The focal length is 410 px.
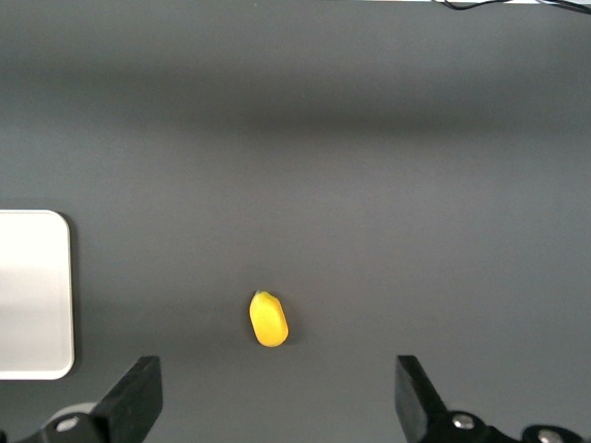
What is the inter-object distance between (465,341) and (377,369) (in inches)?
5.45

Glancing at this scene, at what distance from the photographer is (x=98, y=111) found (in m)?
0.597

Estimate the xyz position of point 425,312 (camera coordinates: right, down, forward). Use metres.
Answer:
(0.194, 0.137, 0.613)

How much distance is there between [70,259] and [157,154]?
202 millimetres

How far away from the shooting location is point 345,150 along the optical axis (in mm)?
597

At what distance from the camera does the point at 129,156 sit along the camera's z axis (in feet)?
1.970

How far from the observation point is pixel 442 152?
1.954 feet

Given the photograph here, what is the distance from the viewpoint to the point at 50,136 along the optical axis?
0.600m

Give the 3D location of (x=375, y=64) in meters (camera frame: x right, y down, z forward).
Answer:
(0.115, -0.226, 0.591)

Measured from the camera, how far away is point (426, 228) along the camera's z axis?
60.3 cm

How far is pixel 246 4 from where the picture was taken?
1.931 feet

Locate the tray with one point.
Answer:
(17,292)

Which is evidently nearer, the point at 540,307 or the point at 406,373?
the point at 406,373

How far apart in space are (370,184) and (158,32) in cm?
37.3

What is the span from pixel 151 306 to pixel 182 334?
0.205ft

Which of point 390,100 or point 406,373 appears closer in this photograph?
point 406,373

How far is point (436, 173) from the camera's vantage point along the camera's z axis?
23.53 inches
